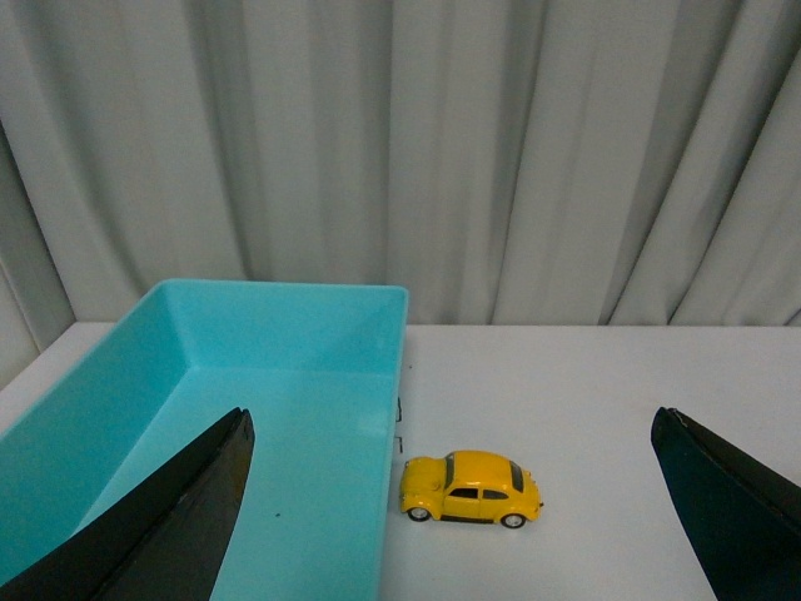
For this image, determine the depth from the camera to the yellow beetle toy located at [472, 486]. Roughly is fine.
36 cm
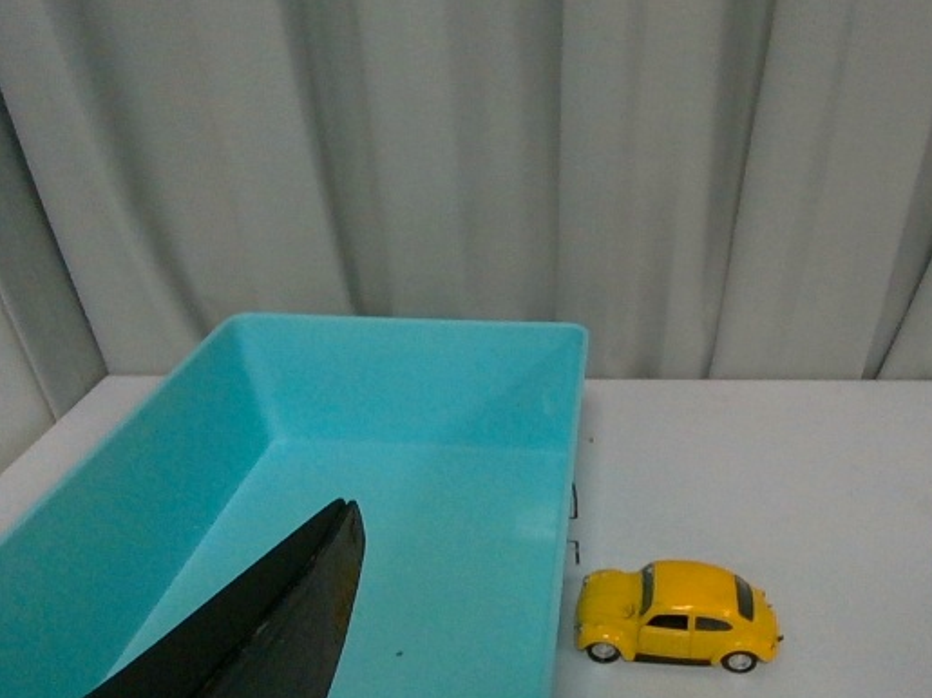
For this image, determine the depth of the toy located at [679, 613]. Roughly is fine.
36 cm
